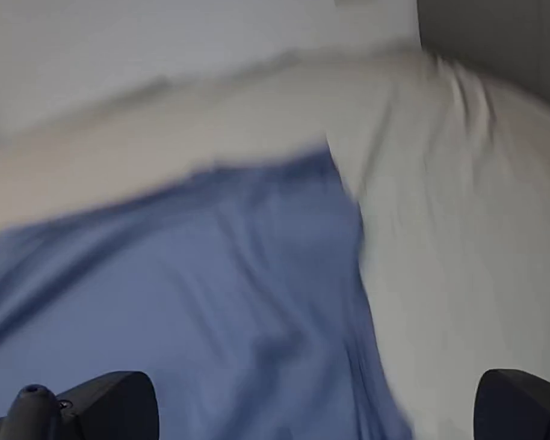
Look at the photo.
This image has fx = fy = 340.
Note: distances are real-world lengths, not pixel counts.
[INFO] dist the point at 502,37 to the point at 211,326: 88.6 centimeters.
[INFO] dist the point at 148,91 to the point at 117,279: 105.3 centimeters.
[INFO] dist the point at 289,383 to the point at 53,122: 152.5 centimeters.
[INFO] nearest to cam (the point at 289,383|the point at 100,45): The point at 289,383.
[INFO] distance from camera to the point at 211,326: 32.1 centimeters.
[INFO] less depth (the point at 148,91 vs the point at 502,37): The point at 502,37.
